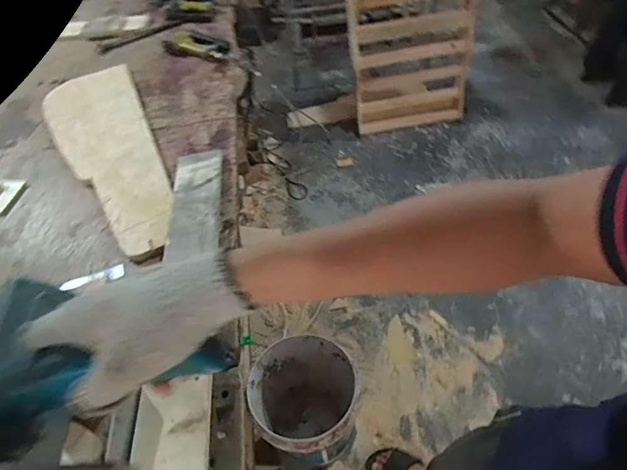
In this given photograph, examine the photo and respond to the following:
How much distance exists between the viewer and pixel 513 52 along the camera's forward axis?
2244 mm

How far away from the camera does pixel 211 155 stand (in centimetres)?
102.3

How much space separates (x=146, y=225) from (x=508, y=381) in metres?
1.11

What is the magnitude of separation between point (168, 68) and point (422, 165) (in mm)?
1122

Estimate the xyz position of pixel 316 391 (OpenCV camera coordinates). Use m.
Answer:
(0.010, 0.468, 1.336)

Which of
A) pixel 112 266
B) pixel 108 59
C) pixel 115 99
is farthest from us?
pixel 108 59

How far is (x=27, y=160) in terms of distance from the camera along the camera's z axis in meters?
1.08

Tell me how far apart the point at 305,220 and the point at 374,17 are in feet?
4.19

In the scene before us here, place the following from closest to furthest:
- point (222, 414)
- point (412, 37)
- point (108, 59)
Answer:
point (222, 414)
point (108, 59)
point (412, 37)

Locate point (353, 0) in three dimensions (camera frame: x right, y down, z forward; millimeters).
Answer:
(165, -973, 1856)

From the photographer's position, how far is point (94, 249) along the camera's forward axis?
0.91 meters

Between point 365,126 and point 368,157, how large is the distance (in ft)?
0.57

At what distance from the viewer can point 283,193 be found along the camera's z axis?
6.369 feet

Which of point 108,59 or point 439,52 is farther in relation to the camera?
point 439,52

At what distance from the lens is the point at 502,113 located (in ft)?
6.86

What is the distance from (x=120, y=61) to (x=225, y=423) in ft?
3.71

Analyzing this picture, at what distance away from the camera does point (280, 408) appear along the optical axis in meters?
1.32

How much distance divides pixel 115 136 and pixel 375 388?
102.8cm

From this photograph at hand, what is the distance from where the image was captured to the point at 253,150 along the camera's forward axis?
2035mm

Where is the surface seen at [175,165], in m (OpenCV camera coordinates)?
(-0.319, -0.160, 1.030)

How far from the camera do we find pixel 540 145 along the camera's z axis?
6.390 ft

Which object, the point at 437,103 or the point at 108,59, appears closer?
the point at 108,59

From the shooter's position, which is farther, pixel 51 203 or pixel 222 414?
pixel 51 203
